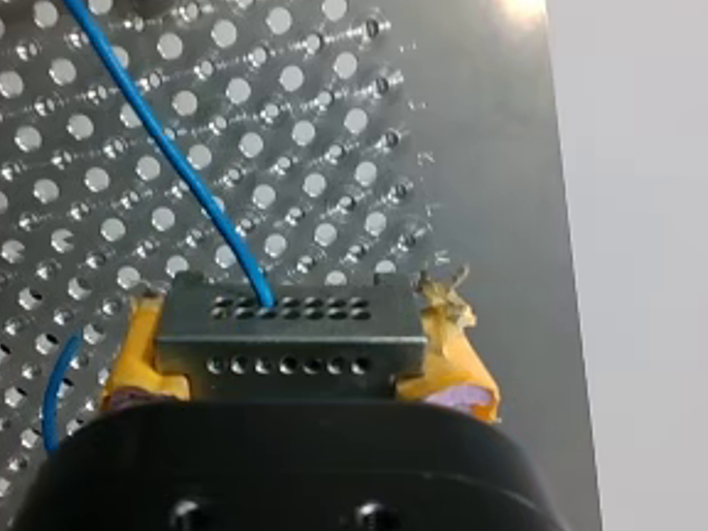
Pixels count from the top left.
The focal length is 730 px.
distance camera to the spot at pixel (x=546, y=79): 27.8 cm
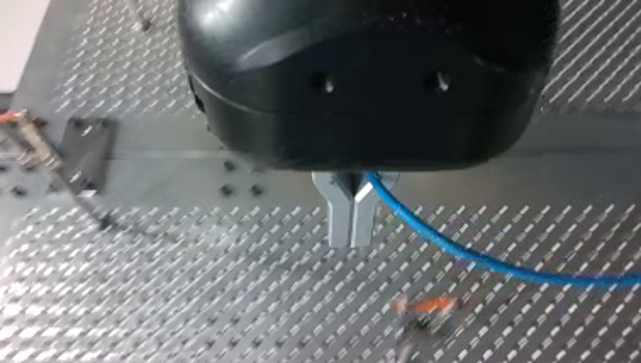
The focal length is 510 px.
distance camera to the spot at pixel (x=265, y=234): 48.9 cm
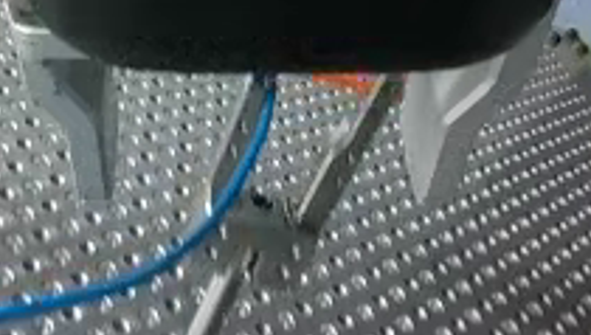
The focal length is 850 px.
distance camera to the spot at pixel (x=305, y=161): 49.1 cm
